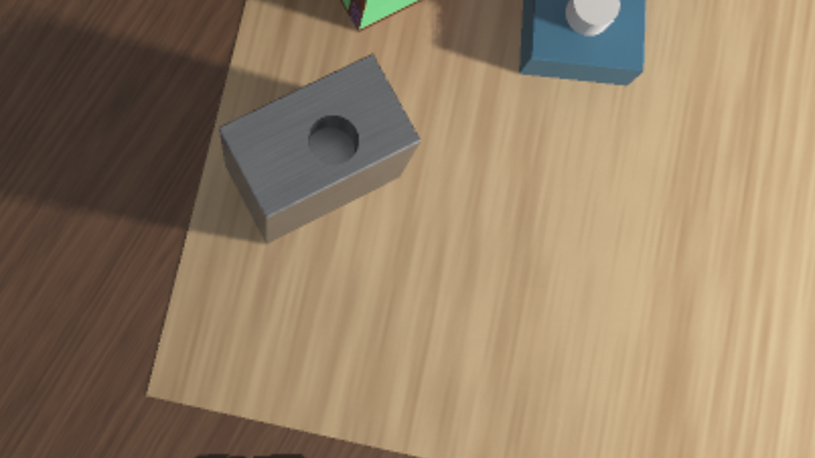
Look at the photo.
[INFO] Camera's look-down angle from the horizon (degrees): 75
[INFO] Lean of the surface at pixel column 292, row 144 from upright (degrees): 90
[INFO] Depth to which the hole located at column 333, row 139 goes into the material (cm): 1.4
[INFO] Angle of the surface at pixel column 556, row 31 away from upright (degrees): 89
